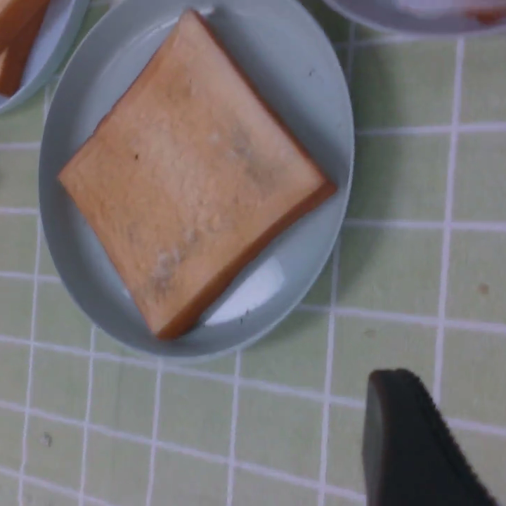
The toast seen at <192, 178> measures eleven centimetres across.
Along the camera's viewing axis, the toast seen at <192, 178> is thirty-two centimetres out.
